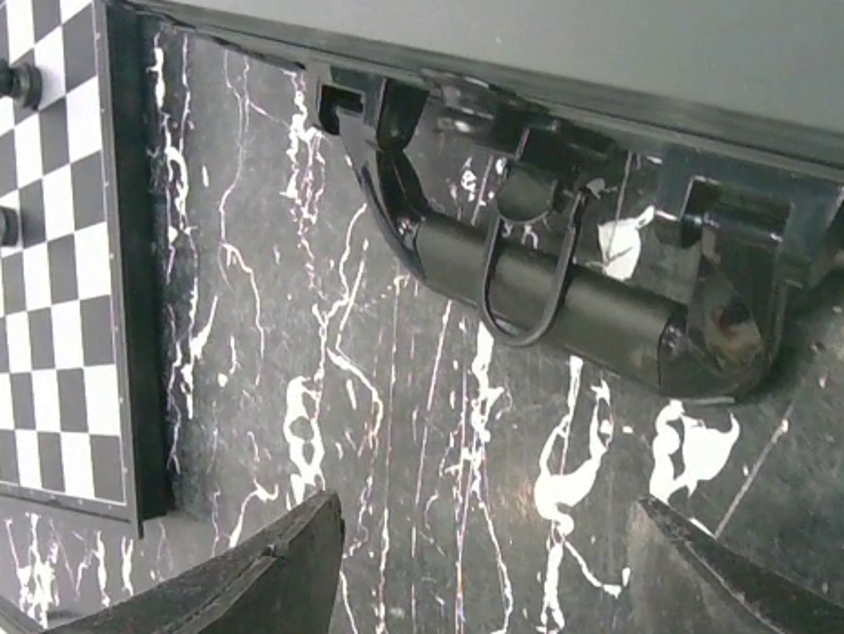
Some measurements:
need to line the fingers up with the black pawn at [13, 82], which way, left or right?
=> left
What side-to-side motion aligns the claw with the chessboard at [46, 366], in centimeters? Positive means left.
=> 25.5
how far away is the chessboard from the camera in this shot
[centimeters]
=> 40.7
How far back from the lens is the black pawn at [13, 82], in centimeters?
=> 37.9
